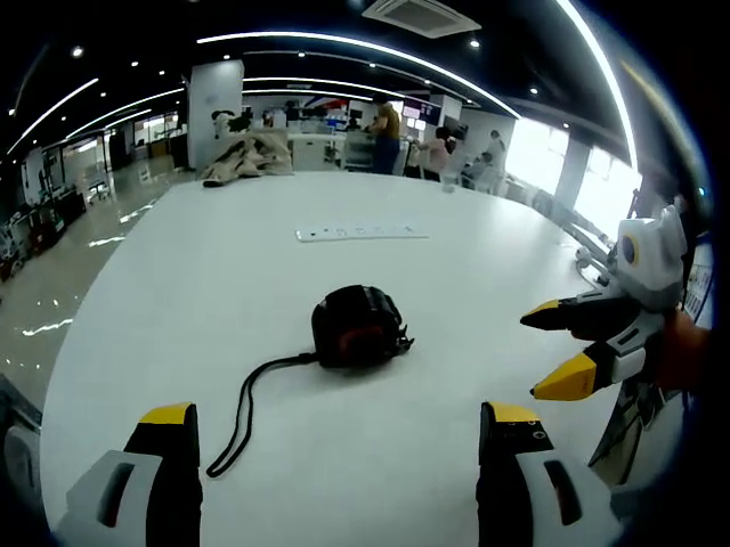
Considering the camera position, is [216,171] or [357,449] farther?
[216,171]

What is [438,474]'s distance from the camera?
165mm

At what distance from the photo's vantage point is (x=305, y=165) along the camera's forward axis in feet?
9.008

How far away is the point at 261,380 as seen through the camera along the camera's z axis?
8.96 inches

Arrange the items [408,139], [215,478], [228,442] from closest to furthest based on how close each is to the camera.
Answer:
[215,478]
[228,442]
[408,139]

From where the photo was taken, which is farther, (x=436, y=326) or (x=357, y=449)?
(x=436, y=326)

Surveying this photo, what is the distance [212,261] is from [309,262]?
17.2 cm

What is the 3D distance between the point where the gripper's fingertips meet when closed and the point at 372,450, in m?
0.113

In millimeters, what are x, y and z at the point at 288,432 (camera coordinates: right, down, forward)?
(-54, 131, 189)

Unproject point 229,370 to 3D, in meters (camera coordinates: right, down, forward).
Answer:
(-0.126, 0.087, 0.228)

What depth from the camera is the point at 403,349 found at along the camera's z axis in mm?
276

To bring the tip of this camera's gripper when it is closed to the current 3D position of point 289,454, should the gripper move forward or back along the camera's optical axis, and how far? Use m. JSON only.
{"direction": "forward", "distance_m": 0.058}

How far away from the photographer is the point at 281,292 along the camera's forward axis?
33.3 cm

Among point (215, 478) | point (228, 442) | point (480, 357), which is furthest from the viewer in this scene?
point (480, 357)

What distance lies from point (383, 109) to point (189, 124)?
13.873 feet

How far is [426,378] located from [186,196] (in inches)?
32.56

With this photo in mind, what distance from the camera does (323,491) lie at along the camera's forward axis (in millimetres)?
150

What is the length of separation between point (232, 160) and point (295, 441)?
1.063 m

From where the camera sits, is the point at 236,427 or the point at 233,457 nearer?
the point at 233,457

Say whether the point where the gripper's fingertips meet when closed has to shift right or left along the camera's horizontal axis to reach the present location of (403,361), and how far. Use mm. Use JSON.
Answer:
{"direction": "right", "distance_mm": 62}

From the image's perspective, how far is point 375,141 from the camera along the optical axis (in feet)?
8.624

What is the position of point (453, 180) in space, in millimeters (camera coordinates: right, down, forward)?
(1404, -1441, 2725)

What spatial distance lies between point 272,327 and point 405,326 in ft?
0.529

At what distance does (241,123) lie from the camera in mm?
2542

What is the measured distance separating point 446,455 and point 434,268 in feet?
1.083

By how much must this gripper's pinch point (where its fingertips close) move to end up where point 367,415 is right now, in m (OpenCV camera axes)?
(0.017, 0.064, 0.097)

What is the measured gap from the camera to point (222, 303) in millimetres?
301
